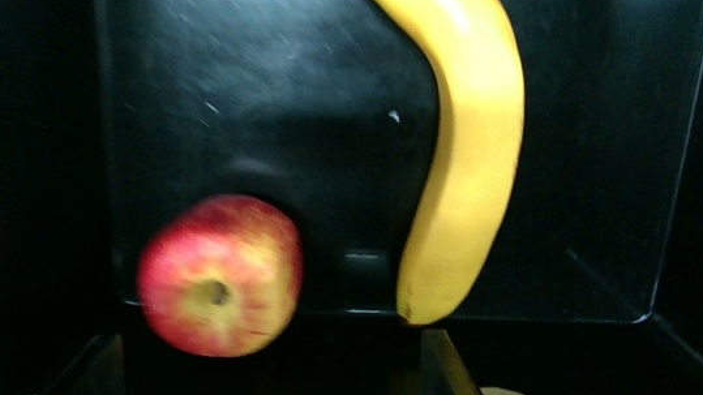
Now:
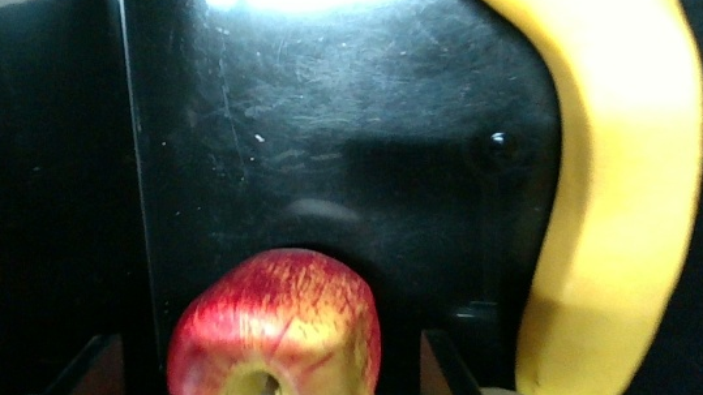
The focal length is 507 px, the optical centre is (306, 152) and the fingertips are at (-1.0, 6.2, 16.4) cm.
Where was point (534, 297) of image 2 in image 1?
[412, 235]
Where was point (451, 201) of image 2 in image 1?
[359, 162]
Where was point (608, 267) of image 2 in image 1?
[460, 211]
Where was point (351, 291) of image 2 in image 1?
[283, 226]
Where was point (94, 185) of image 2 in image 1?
[75, 137]
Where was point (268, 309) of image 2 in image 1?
[222, 236]
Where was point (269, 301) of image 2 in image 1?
[223, 231]
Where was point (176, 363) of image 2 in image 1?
[147, 275]
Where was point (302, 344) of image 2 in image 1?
[248, 261]
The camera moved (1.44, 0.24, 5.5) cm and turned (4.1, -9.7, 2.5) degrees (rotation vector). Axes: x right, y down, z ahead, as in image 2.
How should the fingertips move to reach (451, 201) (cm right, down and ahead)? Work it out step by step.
Match in image 1: (359, 162)
Lens distortion: small
Without the rotation = (359, 162) rotated by (-4.1, 9.7, -2.5) degrees = (450, 195)
Disparity in y = 195 - 201 = -6 px, too small to triangulate
Estimated depth ≈ 19.7 cm
Right of the camera = (x - centre x) * depth / focal length = (451 - 306) * 19.7 / 507 = 5.6 cm
Down from the camera = (y - centre y) * depth / focal length = (201 - 152) * 19.7 / 507 = 1.9 cm
From the fingertips = (right, down, depth) - fingertips = (5.6, 1.9, 19.7) - (-1.0, 6.2, 16.4) = (6.6, -4.3, 3.3) cm
Between the fingers? no
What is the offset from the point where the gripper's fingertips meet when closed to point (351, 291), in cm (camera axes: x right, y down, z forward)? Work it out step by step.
Match in image 1: (283, 226)
Lens distortion: small
Without the rotation = (283, 226) rotated by (-4.1, 9.7, -2.5) degrees = (374, 263)
Disparity in y = 263 - 291 = -28 px
Pixels from centre = 263 - 152 = 111 px
Depth = (focal length * move down - pixels from centre * move ahead) / disparity = (507 * 0.24 - 111 * 5.5) / (-28) = (121.68 - 610.5) / (-28) = -488.82 / (-28) = 17.5 cm
Right of the camera = (x - centre x) * depth / focal length = (351 - 306) * 17.5 / 507 = 1.6 cm
Down from the camera = (y - centre y) * depth / focal length = (291 - 152) * 17.5 / 507 = 4.8 cm
From the fingertips = (right, down, depth) - fingertips = (1.6, 4.8, 17.5) - (-1.0, 6.2, 16.4) = (2.6, -1.4, 1.1) cm
Between the fingers? maybe
